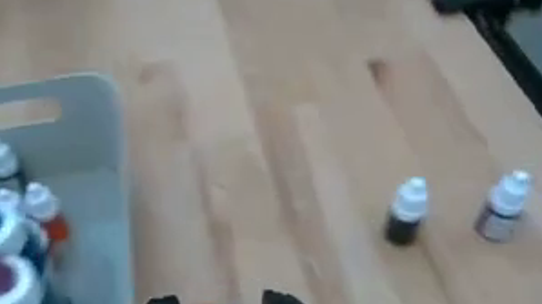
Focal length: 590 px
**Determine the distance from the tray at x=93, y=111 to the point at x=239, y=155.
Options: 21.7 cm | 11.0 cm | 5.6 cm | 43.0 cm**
11.0 cm

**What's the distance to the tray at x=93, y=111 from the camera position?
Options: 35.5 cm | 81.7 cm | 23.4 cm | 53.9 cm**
35.5 cm

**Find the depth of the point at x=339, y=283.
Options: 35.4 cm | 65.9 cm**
35.4 cm

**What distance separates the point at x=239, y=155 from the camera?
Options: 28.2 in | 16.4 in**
16.4 in

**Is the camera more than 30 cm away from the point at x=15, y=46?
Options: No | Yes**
Yes

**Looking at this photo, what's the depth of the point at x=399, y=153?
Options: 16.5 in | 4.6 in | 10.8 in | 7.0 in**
16.5 in

